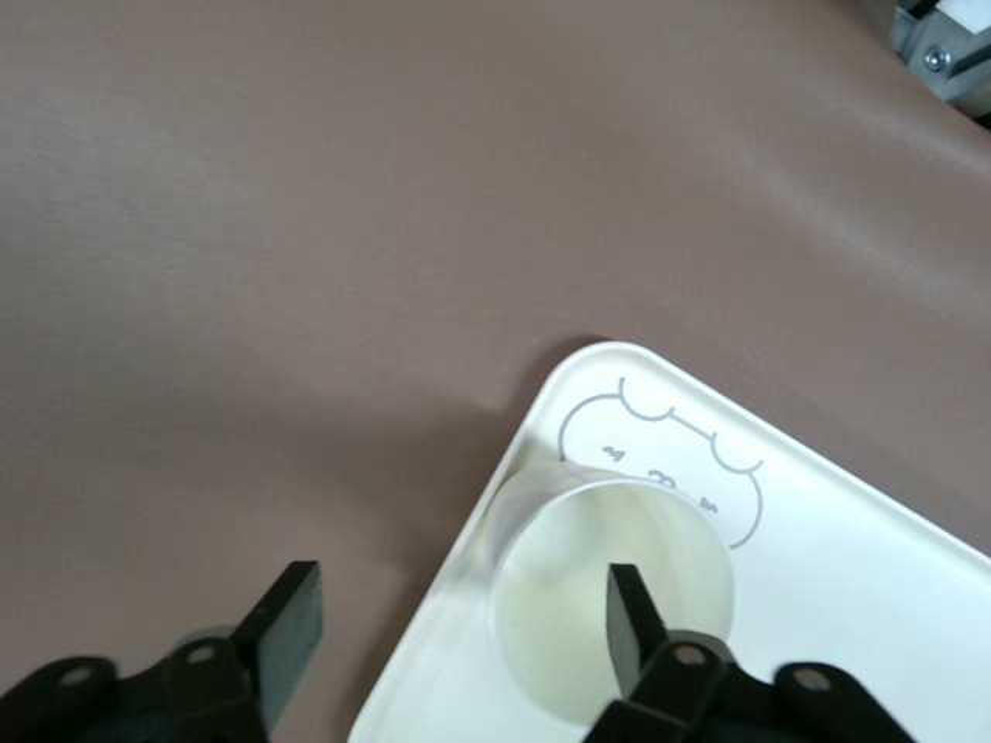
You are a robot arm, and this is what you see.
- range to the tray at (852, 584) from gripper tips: 20.7cm
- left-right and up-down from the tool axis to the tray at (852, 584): right by 17.2cm, down by 4.2cm
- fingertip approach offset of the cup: 8.1cm
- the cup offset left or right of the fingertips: right by 3.7cm
